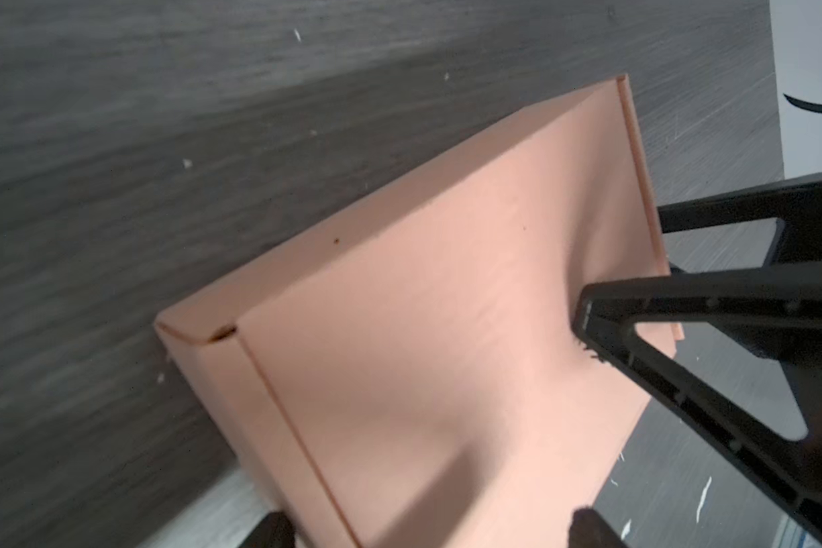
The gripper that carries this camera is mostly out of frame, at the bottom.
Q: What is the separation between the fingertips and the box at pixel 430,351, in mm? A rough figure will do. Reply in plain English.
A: Measured at the fingertips, my distance to the box at pixel 430,351 is 37 millimeters.
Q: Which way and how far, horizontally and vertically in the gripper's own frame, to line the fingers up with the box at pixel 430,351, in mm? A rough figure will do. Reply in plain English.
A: The sideways and vertical offset from the gripper's axis to the box at pixel 430,351 is 2 millimeters right and 33 millimeters up.
